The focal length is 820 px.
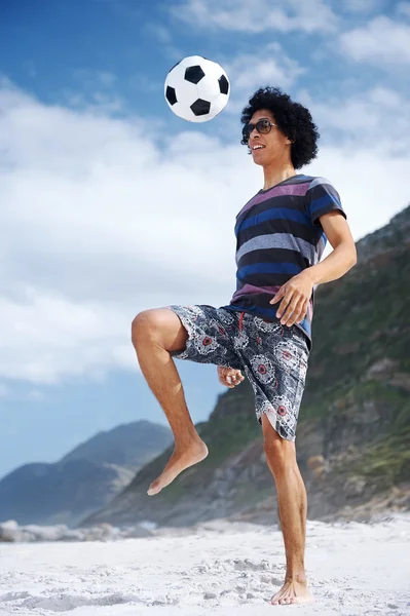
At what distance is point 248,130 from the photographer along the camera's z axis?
4.72 m

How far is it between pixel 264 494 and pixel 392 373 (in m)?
5.00

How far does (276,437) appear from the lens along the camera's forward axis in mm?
4152

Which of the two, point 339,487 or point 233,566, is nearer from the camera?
point 233,566

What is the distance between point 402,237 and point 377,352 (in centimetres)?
609

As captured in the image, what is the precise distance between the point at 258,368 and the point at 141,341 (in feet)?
2.06

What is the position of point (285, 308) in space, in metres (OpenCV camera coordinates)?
(0.39, 0.00, 3.97)

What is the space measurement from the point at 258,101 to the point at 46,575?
380cm

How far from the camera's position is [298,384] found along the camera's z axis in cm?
427

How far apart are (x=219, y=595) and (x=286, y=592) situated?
43 centimetres

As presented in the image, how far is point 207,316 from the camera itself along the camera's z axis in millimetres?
4316

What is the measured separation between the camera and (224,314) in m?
4.39

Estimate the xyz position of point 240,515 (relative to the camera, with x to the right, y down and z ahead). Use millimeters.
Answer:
(892, 5163, 20359)

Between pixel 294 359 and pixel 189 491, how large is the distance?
22.4 m

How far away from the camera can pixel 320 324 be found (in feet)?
98.7

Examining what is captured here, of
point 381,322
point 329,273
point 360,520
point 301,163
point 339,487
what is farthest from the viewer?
point 381,322

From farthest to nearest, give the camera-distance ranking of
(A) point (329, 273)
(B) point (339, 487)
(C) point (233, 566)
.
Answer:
1. (B) point (339, 487)
2. (C) point (233, 566)
3. (A) point (329, 273)

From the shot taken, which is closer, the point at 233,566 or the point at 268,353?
the point at 268,353

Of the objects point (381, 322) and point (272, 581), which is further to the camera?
point (381, 322)

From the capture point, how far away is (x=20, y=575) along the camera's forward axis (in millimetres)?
6234

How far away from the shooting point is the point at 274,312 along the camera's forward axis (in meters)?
4.24

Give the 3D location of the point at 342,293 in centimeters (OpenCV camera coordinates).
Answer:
(507, -55, 3020)

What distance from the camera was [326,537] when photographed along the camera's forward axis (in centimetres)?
797
